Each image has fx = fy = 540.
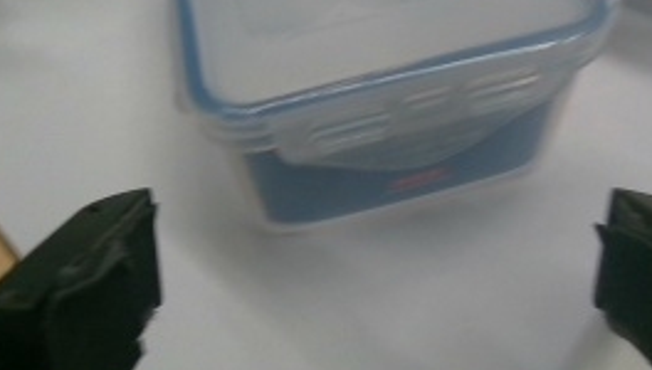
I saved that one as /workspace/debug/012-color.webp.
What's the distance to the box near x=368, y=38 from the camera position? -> It's 149 mm away.
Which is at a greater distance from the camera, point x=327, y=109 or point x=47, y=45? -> The farther one is point x=47, y=45.
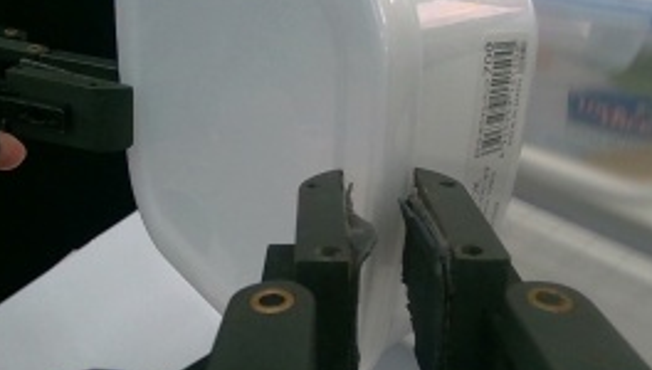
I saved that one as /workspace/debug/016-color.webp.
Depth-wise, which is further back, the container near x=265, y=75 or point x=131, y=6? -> Point x=131, y=6 is farther.
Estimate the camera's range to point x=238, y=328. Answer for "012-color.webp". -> Maybe 177 mm.
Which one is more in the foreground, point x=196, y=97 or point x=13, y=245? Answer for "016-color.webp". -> Point x=196, y=97 sits closer.
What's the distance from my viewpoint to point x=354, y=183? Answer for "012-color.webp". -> Somewhere near 173 mm.
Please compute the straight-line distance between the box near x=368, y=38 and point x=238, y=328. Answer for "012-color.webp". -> I'd say 101 mm.
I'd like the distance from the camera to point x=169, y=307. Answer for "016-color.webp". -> Point x=169, y=307 sits about 465 mm away.
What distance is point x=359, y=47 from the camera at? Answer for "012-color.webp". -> About 147 mm.
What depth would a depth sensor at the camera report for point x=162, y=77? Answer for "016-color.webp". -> I'd say 184 mm.
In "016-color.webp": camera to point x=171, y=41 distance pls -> It's about 175 mm away.
